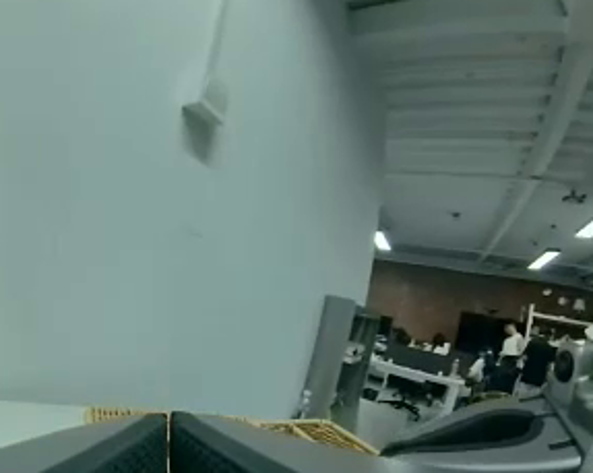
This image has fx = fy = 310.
Which is nearer to the camera, would you say: the surface at (21,412) or the surface at (224,253)? Answer: the surface at (21,412)
Where along the depth axis is the surface at (437,393), counting from the camera in m? Answer: 4.46 meters
distance from camera to the surface at (424,246) in m? Answer: 5.22 meters
Need depth of the surface at (323,389) from the camera. In m, please. Answer: 1.39 meters
dist the surface at (323,389) to the surface at (21,412) in m? Answer: 1.31 meters
Quick one: the surface at (335,17) or the surface at (437,213), which is farther out from the camera? Answer: the surface at (437,213)
From the surface at (437,213), how far is the surface at (335,17) in m? Answer: 3.49 meters
Please give distance of the surface at (424,246) from the surface at (437,393). In m, please. Answer: 2.17 meters
